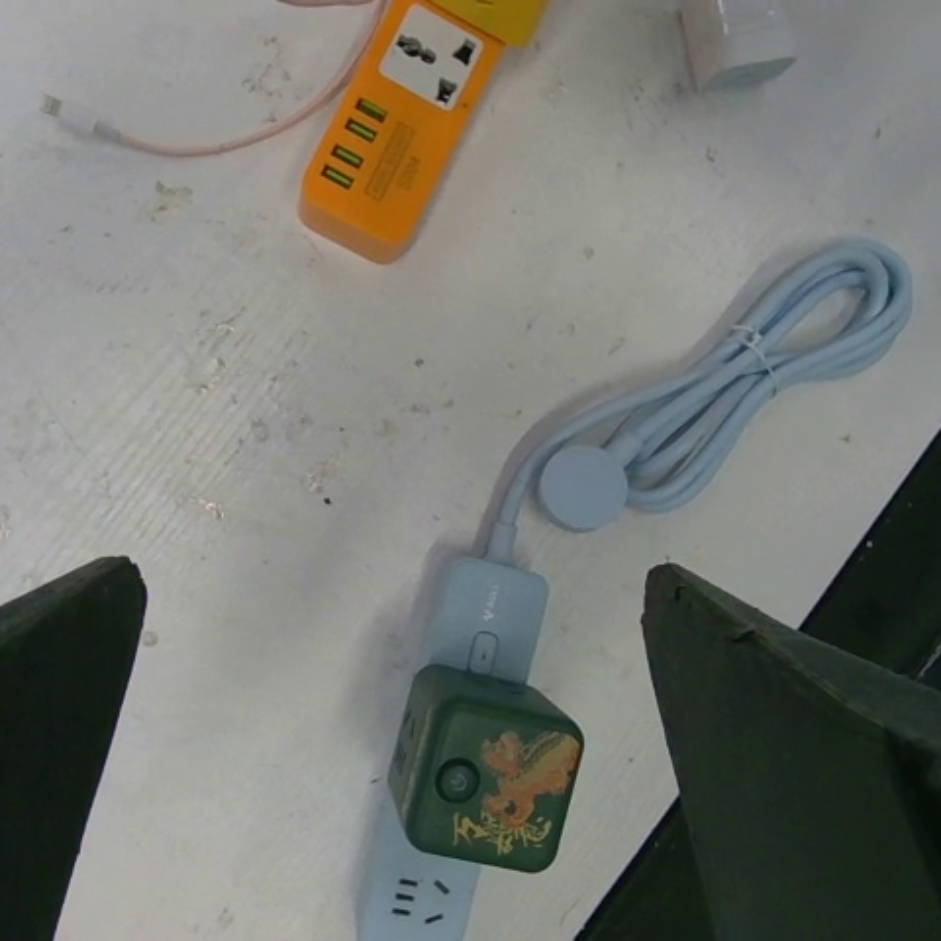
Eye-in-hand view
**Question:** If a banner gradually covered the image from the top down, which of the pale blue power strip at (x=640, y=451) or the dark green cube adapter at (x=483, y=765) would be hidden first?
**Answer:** the pale blue power strip

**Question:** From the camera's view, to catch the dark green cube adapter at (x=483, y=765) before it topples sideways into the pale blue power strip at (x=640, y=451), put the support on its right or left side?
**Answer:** right

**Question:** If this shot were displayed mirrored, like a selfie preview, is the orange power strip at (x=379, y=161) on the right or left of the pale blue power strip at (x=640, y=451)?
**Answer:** right

